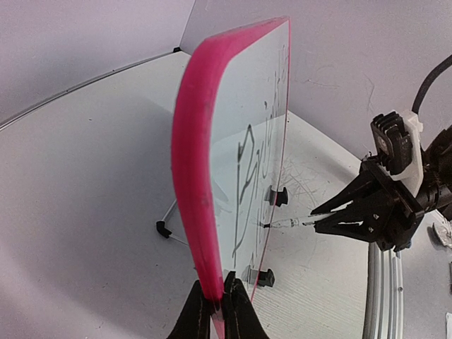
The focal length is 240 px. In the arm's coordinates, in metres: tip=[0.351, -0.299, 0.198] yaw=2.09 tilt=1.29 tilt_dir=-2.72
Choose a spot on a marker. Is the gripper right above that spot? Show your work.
Marker: at (291, 223)
Spot straight below the gripper: (162, 332)
Error right in the picture ≈ 0.096 m
Error up in the picture ≈ 0.094 m
Picture right, in the arm's axes = (cos(yaw), sin(yaw)) = (cos(2.09), sin(2.09)) = (-0.496, 0.868)
Picture up, in the arm's axes = (-sin(yaw), cos(yaw)) = (-0.868, -0.496)
Move = error right × picture right + error up × picture up = 0.096 × (-0.496, 0.868) + 0.094 × (-0.868, -0.496) = (-0.129, 0.037) m
Target = tip + move = (0.351, -0.299) + (-0.129, 0.037) = (0.222, -0.262) m
Length of the move = √((-0.129)² + 0.037²) = 0.134 m
Lined up (within 0.02 m)? 0.134 ≥ 0.02, so no
